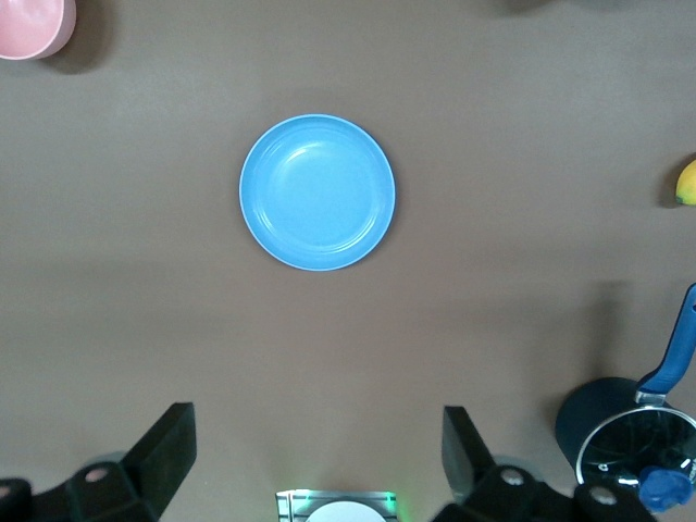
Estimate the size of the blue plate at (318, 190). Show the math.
True span ≈ 19.8 cm
Edges: (317, 114), (317, 270)
Span in pixels = 270 - 114 = 156 px
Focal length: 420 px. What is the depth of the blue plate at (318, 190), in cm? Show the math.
Depth = focal length * true span / span in pixels = 420 * 19.8 / 156 = 53.3 cm
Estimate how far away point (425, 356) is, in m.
0.61
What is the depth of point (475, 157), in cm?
53.8
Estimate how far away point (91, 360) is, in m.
0.63
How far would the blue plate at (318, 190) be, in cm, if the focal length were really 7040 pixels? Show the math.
Depth = focal length * true span / span in pixels = 7040 * 19.8 / 156 = 893.5 cm
